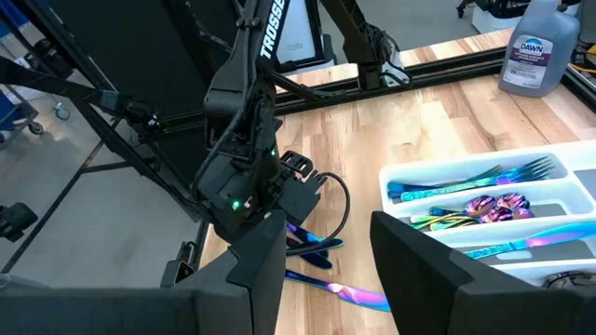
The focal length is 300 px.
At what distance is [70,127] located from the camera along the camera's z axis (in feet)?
9.785

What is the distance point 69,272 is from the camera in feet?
5.582

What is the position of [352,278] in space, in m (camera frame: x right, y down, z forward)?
(0.078, 0.160, 0.443)

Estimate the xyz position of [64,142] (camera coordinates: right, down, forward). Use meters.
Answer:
(-2.182, -0.251, 2.784)

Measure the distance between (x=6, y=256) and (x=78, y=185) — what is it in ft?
1.953

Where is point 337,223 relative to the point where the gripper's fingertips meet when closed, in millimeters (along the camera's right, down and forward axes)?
(55, 73, 403)

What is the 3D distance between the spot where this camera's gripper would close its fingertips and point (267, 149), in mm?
252

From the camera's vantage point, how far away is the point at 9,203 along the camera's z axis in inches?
91.05

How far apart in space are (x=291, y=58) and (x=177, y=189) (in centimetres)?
119.1

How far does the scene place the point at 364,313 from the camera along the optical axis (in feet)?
1.332

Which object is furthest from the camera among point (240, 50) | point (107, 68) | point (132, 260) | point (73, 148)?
point (73, 148)

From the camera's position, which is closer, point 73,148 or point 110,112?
point 110,112

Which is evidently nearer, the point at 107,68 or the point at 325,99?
the point at 325,99

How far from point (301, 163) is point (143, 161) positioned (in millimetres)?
1686

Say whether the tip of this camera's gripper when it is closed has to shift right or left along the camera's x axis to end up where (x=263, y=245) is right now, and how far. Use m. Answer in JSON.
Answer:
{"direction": "left", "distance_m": 0.020}

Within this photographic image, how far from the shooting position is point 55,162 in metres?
2.572

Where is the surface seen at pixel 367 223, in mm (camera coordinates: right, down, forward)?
(112, 89, 498)

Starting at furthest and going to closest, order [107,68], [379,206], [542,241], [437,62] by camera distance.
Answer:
[107,68] → [437,62] → [379,206] → [542,241]

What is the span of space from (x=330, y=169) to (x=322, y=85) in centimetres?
27.7

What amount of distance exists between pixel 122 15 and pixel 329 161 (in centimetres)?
66.1

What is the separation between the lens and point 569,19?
0.515m

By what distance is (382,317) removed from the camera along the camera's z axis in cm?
39.7

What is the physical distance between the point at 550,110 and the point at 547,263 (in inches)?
14.63

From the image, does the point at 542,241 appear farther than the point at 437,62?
No

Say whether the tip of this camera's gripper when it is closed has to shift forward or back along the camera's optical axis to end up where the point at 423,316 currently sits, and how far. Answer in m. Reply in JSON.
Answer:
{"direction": "back", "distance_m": 0.038}

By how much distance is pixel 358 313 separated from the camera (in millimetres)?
408

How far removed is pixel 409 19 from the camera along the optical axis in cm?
274.1
